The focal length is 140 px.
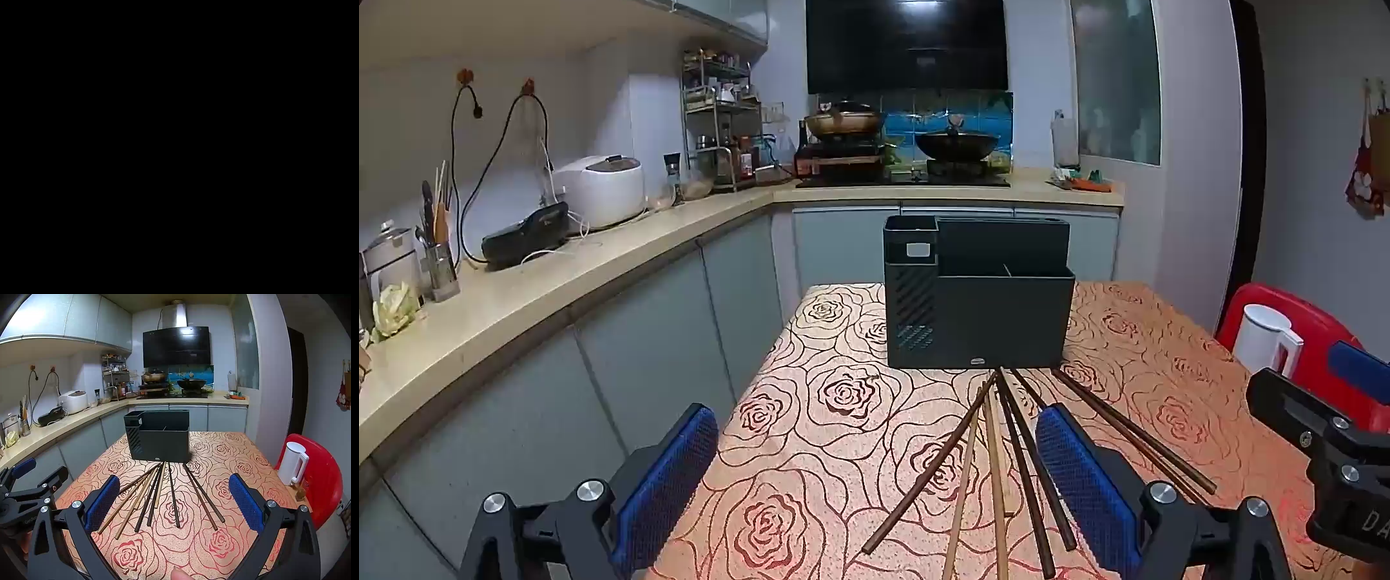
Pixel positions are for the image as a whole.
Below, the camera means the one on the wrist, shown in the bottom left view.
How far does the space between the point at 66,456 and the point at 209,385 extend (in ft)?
5.489

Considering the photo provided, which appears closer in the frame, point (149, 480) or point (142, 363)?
point (149, 480)

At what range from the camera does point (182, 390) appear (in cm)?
145.6

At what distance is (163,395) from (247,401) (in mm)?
847

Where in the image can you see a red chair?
(324, 481)

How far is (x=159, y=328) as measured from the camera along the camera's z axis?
1.353 meters

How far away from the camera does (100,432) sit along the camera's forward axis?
94.4cm

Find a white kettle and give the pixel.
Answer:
[292,463]

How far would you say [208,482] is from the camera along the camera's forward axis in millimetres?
347

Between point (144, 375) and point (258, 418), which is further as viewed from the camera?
point (144, 375)

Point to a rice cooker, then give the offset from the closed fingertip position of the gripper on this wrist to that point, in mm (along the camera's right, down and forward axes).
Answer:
(74, 402), offset (-883, -354, 792)

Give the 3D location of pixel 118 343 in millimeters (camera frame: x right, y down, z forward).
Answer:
(-684, -1165, 1248)

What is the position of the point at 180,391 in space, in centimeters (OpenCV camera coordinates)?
(7.4, -59.2, 165.7)

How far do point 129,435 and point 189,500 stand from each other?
0.286m

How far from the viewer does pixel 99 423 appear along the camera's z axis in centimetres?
92.2

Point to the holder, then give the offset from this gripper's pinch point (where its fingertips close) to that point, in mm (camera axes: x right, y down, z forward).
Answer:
(159,439), offset (-46, -34, 294)

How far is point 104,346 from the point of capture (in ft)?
3.518

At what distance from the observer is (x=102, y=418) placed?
95.9cm

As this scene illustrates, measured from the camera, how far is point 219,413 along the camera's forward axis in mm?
1182

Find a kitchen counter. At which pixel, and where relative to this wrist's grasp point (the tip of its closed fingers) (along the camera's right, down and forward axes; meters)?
(65, 425), offset (-0.649, -0.110, 0.481)

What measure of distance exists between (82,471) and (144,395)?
1260 mm

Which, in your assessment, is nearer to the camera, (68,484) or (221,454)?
(221,454)
